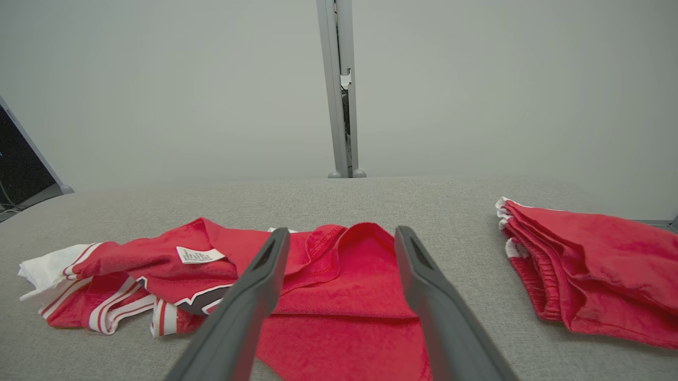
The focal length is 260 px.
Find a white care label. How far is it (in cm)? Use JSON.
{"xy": [192, 255], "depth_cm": 21.0}
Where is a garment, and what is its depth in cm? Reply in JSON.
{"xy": [342, 334], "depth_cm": 19.4}
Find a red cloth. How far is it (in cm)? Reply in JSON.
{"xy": [596, 263], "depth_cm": 18.6}
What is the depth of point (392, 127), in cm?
68.6
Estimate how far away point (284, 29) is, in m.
0.584
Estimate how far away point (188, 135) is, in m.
0.751
